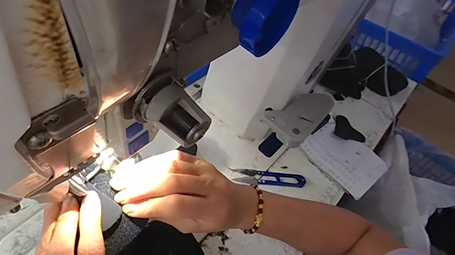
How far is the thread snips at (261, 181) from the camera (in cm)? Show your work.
Edges: (229, 169), (304, 177)
Real size ≈ 12.0 cm
Apparent size = √((304 - 229)² + (177 - 169)²) = 75 px
Focal length ≈ 290 px
Depth = focal length × real size / apparent size = 290 × 12.0 / 75 = 46.4 cm
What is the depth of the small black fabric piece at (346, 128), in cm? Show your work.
Edges: (336, 116), (363, 142)
Real size ≈ 7.0 cm
Apparent size = √((363 - 336)² + (142 - 116)²) = 37 px
Depth = focal length × real size / apparent size = 290 × 7.0 / 37 = 54.9 cm
